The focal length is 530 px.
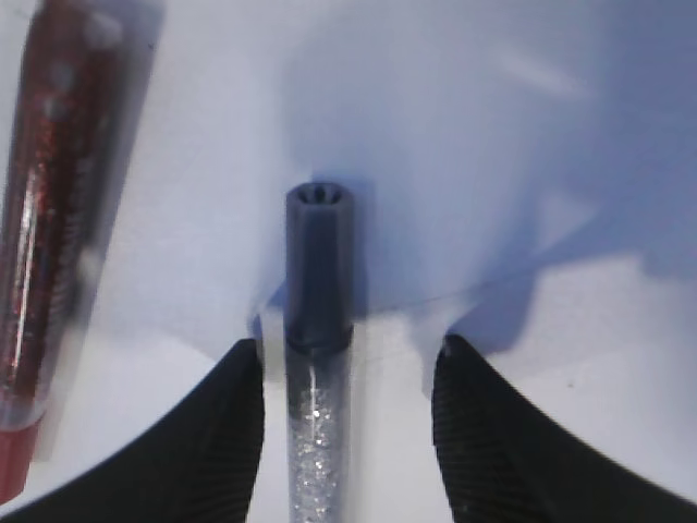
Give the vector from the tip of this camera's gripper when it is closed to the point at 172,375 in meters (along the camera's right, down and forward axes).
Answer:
(-0.042, 0.007, 0.008)

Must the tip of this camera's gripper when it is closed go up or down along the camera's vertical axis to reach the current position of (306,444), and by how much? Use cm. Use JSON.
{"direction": "down", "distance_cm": 2.1}

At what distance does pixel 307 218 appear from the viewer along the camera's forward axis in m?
0.09

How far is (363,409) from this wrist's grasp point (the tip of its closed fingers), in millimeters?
18

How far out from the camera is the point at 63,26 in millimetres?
82

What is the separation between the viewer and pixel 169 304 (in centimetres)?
11.8

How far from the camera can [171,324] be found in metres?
0.12

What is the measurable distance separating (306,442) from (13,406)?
65 millimetres

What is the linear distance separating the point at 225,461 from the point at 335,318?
0.102ft

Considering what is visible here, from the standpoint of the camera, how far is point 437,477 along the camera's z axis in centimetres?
13.9

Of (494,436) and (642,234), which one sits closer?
(494,436)

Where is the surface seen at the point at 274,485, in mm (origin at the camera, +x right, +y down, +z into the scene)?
(-21, 67, 146)

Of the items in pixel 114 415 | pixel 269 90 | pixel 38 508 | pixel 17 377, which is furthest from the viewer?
pixel 114 415

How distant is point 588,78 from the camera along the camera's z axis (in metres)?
0.09

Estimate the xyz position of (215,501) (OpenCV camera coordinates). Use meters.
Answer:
(-0.020, 0.039, 0.080)

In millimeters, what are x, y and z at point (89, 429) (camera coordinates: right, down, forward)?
(-69, 50, 142)

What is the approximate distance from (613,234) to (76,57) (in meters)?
0.10

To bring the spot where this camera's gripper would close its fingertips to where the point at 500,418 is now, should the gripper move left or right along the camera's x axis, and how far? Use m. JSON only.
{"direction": "right", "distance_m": 0.024}

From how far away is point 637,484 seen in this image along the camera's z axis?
0.218ft

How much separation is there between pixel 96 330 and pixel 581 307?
107 millimetres

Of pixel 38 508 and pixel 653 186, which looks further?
pixel 653 186

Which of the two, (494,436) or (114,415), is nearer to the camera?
(494,436)

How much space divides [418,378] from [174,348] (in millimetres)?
57

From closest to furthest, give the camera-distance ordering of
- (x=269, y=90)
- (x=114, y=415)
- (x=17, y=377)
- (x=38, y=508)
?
(x=38, y=508)
(x=269, y=90)
(x=17, y=377)
(x=114, y=415)

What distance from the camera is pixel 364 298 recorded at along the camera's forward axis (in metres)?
0.11

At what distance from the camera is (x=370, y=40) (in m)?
0.09

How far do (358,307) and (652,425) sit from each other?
73 mm
